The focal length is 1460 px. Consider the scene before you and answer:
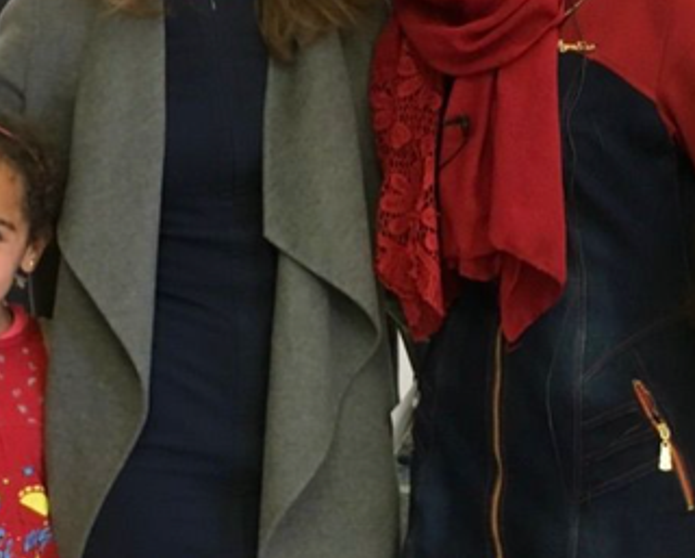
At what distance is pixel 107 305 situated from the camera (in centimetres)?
141

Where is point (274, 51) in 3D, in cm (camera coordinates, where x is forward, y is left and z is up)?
(147, 7, 23)

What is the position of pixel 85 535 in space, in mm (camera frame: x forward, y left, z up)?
(1453, 262, -256)

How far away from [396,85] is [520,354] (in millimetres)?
295

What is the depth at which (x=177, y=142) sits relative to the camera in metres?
1.46

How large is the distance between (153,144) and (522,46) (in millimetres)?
374

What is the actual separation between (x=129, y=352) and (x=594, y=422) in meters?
0.45

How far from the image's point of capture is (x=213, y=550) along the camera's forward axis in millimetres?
1454

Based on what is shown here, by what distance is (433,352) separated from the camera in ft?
4.84

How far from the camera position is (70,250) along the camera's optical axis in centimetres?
144

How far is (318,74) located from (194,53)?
0.43 feet

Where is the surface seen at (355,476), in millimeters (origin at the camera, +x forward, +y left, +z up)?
(1473, -7, -199)

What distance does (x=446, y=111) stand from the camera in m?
1.40

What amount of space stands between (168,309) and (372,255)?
21 cm

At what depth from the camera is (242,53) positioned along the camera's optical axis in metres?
1.48

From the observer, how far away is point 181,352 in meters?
1.45

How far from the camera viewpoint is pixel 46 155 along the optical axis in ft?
4.92

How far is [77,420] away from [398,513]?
35cm
